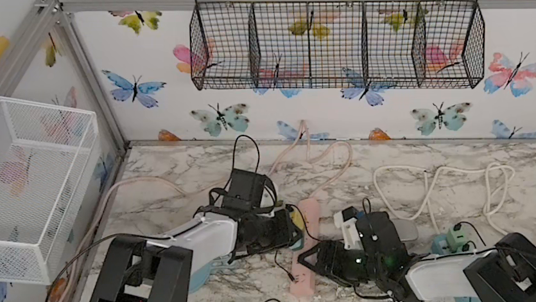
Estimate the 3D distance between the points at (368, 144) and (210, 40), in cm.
46.4
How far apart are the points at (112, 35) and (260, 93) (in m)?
0.34
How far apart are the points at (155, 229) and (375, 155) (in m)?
0.55
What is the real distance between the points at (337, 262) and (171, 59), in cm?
59.1
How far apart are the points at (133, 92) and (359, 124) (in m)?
0.56
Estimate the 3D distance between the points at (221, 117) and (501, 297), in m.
0.86
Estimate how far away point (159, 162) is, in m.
1.20
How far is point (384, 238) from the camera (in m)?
0.81
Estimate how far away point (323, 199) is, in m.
1.12
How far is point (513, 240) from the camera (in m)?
0.61
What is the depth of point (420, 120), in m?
1.24
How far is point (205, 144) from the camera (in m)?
1.24
